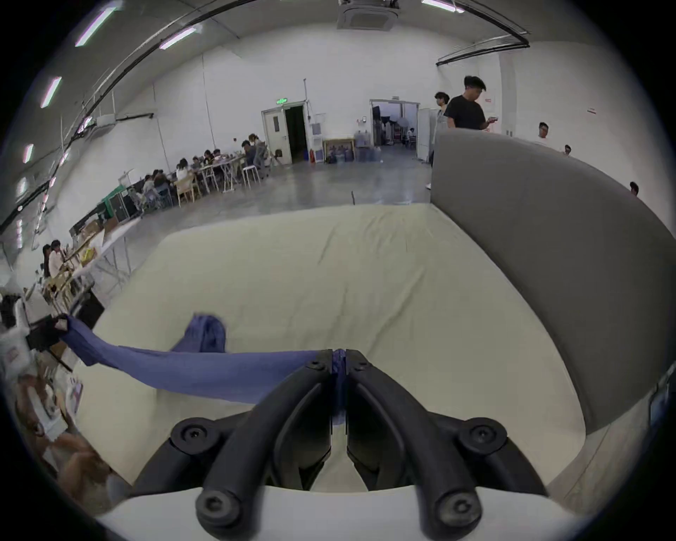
How far from the camera would you say the spot at (386,255) is? -> 748mm
How far does the spot at (377,274) lie from the point of view of this shot? -> 666mm
closer one? the spot at (328,232) / the spot at (189,231) -> the spot at (328,232)
Estimate how far from the lens the spot at (410,205) is. -> 1150mm
The spot at (368,157) farther than the spot at (481,320) by? -> 5108mm
From the spot at (481,320), how far is the spot at (410,205)? -> 872mm
The spot at (368,157) and the spot at (328,232): distance? -> 5828mm
What is the distance between the spot at (386,255) and the spot at (189,231), measured point to point? -> 1328mm
